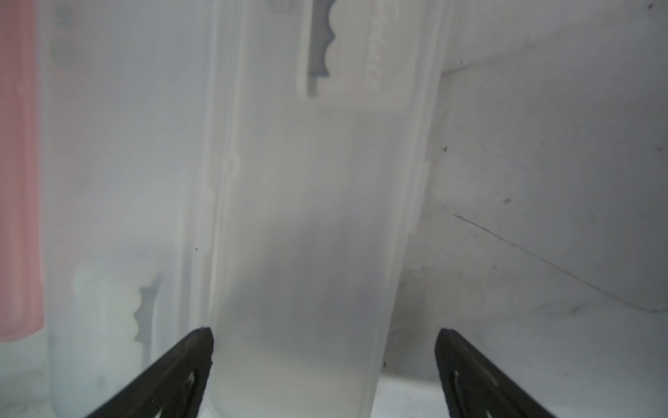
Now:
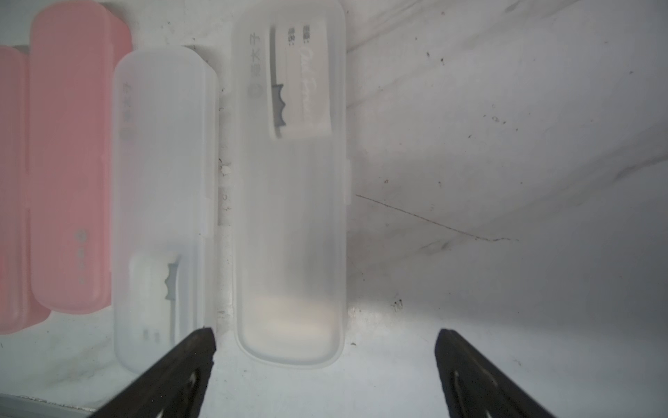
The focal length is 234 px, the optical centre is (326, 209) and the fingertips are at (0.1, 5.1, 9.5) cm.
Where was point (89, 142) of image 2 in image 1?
out of view
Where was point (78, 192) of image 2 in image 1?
out of view
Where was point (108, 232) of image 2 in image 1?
[33, 223]
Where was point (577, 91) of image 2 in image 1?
out of view
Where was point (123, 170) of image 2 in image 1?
[57, 118]
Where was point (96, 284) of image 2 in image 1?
[18, 298]
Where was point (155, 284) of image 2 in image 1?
[117, 316]
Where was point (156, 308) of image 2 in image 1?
[120, 350]
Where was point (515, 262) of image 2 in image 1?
out of view
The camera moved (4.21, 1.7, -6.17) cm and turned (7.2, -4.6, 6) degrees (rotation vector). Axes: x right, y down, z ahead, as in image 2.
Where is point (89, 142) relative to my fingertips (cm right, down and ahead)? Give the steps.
In image 1: out of view, so can't triangulate
Estimated depth ~ 17.4 cm
Right of the camera ~ -17.7 cm
Down from the camera ~ -4.6 cm
Offset = (right, down, depth) - fingertips = (-17.7, -4.6, 17.4) - (0.1, 5.1, 9.5) = (-17.8, -9.7, 7.9) cm
Between the fingers? no
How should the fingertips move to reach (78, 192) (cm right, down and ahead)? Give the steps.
In image 1: out of view, so can't triangulate
Estimated depth ~ 17.6 cm
Right of the camera = (x - centre x) * depth / focal length = (78 - 326) * 17.6 / 234 = -18.7 cm
Down from the camera = (y - centre y) * depth / focal length = (192 - 209) * 17.6 / 234 = -1.3 cm
Offset = (right, down, depth) - fingertips = (-18.7, -1.3, 17.6) - (0.1, 5.1, 9.5) = (-18.8, -6.4, 8.1) cm
Between the fingers? no
